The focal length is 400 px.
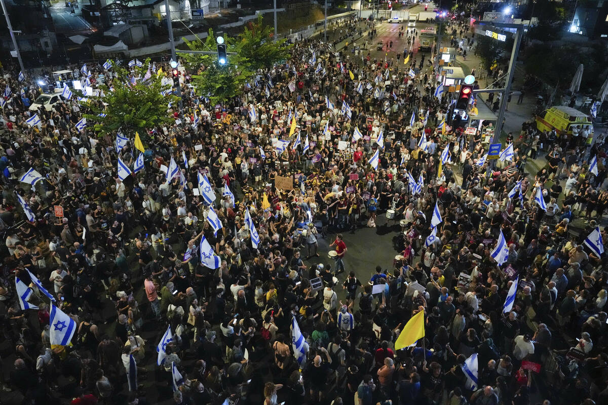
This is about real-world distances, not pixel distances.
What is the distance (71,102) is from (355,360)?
2824 centimetres

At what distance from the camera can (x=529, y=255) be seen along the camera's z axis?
12.7 m

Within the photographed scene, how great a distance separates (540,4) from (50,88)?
52949 mm

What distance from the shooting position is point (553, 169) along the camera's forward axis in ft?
62.2

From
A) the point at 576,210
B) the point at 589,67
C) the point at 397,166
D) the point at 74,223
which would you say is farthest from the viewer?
the point at 589,67

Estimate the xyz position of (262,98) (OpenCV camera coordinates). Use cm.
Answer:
(-331, -834, 3195)

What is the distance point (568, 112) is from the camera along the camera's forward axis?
78.0 feet

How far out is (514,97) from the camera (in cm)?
3888

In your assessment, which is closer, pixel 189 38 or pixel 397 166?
pixel 397 166

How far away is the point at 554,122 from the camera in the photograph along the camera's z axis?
79.2ft

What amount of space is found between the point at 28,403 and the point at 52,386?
117 cm

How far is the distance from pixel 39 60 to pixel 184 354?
4346 centimetres

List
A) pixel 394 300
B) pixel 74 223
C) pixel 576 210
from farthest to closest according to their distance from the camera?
pixel 576 210
pixel 74 223
pixel 394 300

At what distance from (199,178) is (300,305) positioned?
250 inches

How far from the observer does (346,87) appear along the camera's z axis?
33688 millimetres

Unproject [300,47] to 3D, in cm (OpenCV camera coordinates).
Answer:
(-43, -2014, 5188)

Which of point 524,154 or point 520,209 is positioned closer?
point 520,209

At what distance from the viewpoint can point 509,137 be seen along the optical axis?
20.3m

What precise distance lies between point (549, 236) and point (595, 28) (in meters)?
39.4

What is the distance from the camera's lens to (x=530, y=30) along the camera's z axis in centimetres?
4481

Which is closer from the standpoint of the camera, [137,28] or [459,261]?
[459,261]

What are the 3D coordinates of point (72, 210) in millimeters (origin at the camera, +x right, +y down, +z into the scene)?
(-8792, 317, 15125)

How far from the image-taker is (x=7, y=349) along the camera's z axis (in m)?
10.5
